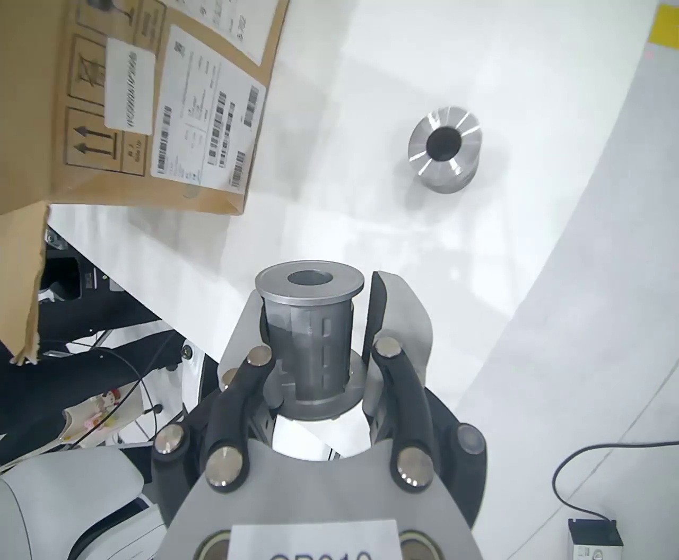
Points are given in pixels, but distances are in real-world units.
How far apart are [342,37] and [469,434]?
0.940 feet

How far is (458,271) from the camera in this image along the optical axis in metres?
0.199

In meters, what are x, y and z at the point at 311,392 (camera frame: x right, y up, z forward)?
(-0.007, -0.043, 0.103)

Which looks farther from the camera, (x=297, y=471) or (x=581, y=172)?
(x=581, y=172)

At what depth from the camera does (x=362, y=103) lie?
0.208m

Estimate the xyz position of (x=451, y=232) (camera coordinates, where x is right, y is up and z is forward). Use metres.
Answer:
(0.095, 0.040, 0.196)

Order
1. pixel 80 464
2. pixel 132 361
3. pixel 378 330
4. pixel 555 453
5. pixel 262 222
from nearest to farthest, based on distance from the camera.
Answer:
pixel 378 330
pixel 262 222
pixel 80 464
pixel 555 453
pixel 132 361

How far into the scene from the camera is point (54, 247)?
1040mm

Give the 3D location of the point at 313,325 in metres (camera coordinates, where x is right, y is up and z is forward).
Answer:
(-0.006, -0.016, 0.097)

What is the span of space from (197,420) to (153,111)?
21.5cm

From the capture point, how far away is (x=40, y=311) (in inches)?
29.88

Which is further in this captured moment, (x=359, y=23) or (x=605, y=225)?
(x=605, y=225)

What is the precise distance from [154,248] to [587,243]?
0.849 m

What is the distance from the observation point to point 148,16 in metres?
0.147

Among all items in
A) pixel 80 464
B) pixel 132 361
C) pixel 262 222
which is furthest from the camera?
pixel 132 361

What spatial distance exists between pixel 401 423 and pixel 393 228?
0.572 feet

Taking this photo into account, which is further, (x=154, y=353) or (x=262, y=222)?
(x=154, y=353)

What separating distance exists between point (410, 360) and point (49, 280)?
5.503 feet

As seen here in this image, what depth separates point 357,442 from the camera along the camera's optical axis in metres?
0.269

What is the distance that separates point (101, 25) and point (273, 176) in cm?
15.8

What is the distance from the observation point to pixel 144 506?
43.2 centimetres

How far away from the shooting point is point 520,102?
0.160 metres

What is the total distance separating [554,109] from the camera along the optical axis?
15.2 centimetres
